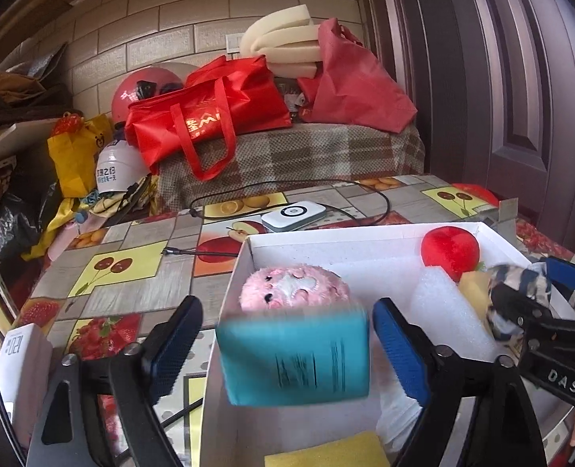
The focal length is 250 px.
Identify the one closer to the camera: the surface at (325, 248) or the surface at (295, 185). surface at (325, 248)
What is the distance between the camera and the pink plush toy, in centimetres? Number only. 14
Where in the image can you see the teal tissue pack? (295, 360)
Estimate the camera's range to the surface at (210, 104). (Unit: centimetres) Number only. 48
